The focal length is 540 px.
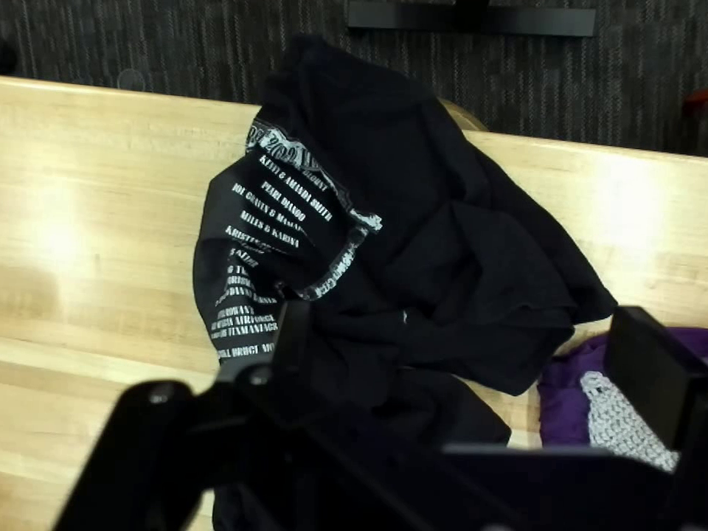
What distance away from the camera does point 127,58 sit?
1.536m

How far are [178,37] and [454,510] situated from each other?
5.424ft

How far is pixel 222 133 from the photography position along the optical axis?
1.632 feet

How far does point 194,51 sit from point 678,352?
159.2 cm

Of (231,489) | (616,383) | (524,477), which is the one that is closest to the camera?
(524,477)

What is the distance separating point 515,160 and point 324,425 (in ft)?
1.352

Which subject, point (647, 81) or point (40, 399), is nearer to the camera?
point (40, 399)

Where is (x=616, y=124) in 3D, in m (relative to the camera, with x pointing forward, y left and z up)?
(1.382, -0.677, 0.364)

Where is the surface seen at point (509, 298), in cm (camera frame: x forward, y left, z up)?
(41.6, -12.1, -2.5)

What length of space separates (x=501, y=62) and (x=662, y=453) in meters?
1.178

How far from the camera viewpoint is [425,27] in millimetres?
1348

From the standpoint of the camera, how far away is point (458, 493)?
0.074 meters

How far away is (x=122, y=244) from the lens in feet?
1.756

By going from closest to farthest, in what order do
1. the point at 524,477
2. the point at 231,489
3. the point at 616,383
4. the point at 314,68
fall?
1. the point at 524,477
2. the point at 616,383
3. the point at 314,68
4. the point at 231,489

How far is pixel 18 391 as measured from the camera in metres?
0.585

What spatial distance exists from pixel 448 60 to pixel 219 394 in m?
1.424

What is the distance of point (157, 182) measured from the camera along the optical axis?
51.7 centimetres

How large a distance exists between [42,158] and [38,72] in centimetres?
130.0

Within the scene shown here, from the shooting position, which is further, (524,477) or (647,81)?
(647,81)

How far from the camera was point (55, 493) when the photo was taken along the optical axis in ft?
1.963

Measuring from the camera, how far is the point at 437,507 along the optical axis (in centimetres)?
7.2

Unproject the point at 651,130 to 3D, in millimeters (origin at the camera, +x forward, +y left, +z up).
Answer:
(1375, -763, 347)

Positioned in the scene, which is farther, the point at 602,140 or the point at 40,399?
the point at 602,140
